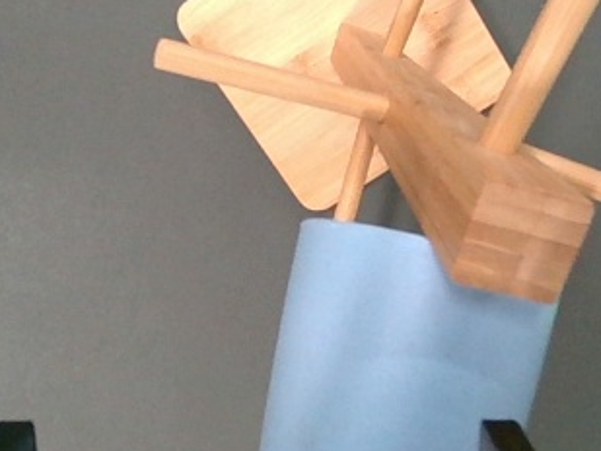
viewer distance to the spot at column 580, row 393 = 57.1 centimeters
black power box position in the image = no black power box in view
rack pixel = column 308, row 41
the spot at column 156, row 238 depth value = 51.6 centimeters
